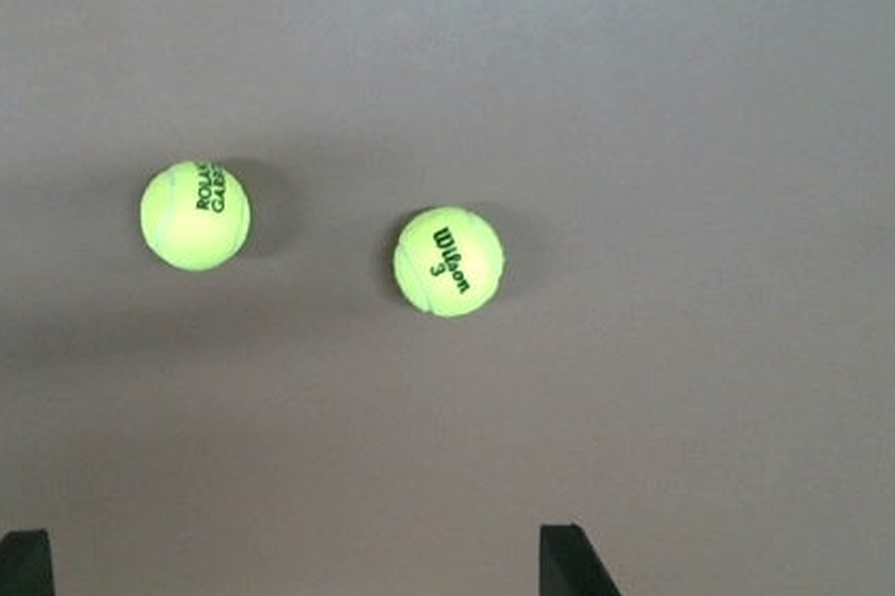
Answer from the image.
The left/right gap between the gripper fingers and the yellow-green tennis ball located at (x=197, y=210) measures 8 centimetres to the left.
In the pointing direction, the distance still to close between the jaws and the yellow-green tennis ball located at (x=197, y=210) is 33 centimetres.
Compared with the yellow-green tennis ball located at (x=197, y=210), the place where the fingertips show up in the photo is lower.
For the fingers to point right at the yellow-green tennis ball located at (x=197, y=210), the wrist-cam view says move up.
